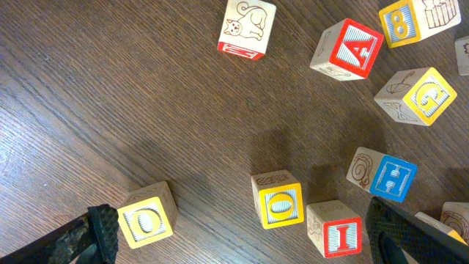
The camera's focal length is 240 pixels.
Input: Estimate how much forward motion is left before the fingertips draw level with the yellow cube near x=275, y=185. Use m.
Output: 0.063 meters
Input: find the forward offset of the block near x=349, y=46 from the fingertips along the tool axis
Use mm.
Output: 96 millimeters
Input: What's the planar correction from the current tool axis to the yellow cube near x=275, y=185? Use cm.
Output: 3.0 centimeters right; 3.5 centimeters down
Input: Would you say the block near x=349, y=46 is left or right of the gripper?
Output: right
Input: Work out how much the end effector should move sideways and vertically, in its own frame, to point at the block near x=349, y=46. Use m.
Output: 0.077 meters right; 0.054 meters up
